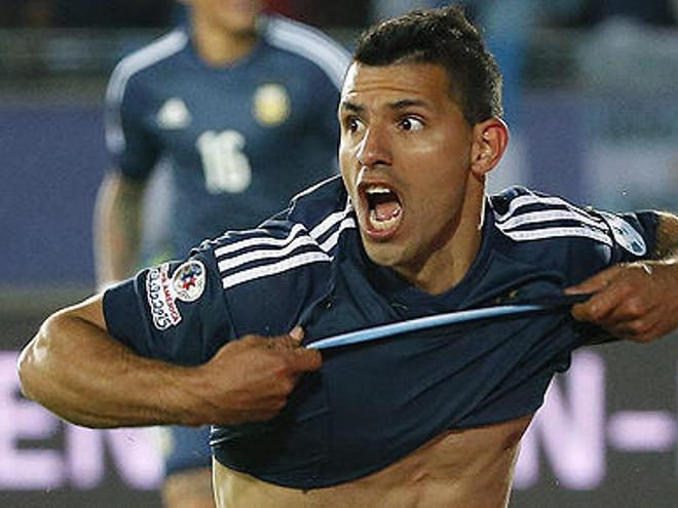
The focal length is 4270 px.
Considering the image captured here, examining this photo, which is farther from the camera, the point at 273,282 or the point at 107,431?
the point at 107,431

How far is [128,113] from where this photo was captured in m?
13.3

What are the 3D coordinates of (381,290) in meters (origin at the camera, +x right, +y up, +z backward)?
(0.08, -0.07, -8.18)

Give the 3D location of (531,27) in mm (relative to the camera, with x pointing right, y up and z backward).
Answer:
(738, 870, -16354)

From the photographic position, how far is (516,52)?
16.0 metres

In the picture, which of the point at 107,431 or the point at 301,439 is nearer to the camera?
the point at 301,439

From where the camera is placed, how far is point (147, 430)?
14.6 metres

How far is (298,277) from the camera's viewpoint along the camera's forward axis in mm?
7895

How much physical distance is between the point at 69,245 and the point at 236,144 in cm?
284

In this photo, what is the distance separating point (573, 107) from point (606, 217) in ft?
21.8

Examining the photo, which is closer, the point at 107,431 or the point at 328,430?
the point at 328,430

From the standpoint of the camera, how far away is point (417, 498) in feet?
27.1

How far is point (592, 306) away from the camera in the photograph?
8.03 metres

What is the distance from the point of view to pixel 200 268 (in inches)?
308

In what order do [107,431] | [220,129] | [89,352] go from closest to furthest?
1. [89,352]
2. [220,129]
3. [107,431]

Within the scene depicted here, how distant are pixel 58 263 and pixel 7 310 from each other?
0.26 meters

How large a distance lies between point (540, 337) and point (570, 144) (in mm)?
6979

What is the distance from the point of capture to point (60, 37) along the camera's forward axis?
15945 millimetres

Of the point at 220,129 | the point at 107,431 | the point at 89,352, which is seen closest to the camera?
the point at 89,352

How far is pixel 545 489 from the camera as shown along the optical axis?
1538 centimetres

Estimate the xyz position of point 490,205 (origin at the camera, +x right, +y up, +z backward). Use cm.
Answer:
(31, 10, -866)

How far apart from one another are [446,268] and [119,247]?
5.13 metres

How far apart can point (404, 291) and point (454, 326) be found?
0.39 ft
